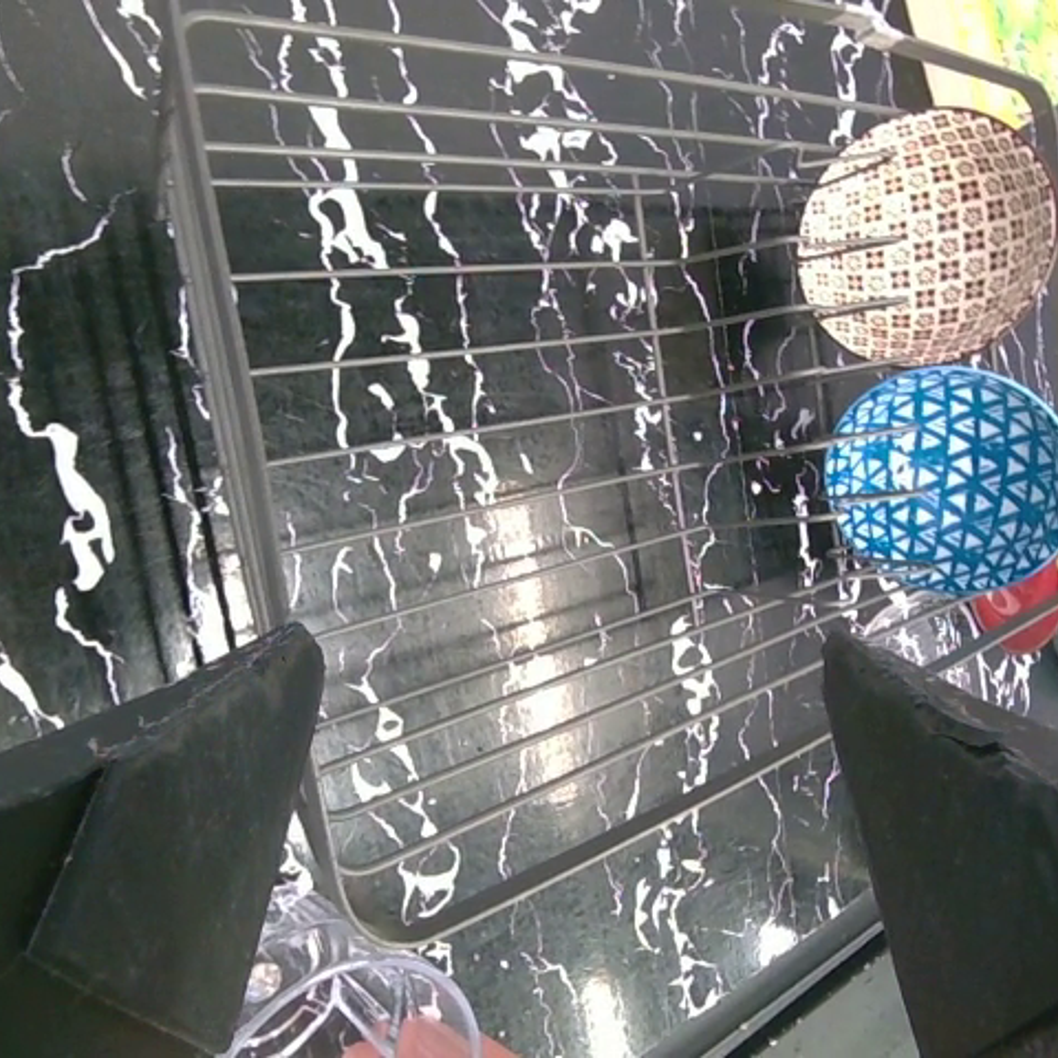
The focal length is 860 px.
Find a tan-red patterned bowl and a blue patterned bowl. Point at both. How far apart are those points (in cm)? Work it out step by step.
Tan-red patterned bowl: pixel (964, 192), depth: about 38.7 cm
Blue patterned bowl: pixel (988, 452), depth: about 40.2 cm
Difference in the image plane: about 11.8 cm
Depth difference = 40.2 - 38.7 = 1.5 cm
Distance = sqrt(difference in the image plane^2 + depth difference^2) = sqrt(11.8^2 + 1.5^2) = 11.9 cm
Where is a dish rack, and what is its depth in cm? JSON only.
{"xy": [580, 589], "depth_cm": 38.7}
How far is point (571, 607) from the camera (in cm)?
38.4
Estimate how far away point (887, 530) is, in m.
0.442
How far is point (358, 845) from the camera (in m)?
0.326
